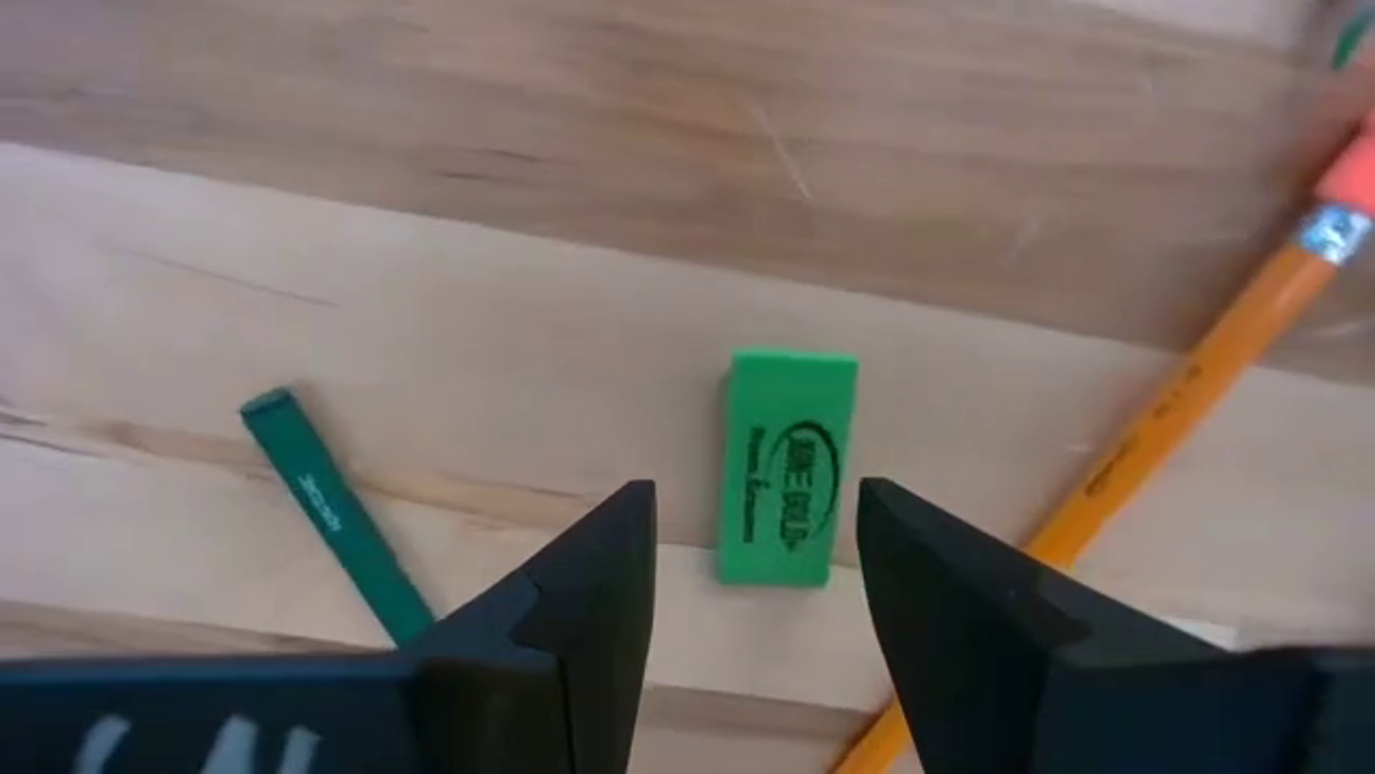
Set the gripper width for the green eraser: how wide is it (inches)?
Answer:
0.8 inches
How far does the green eraser lie from the point of view of this shot (inches)?
Answer:
4.5 inches
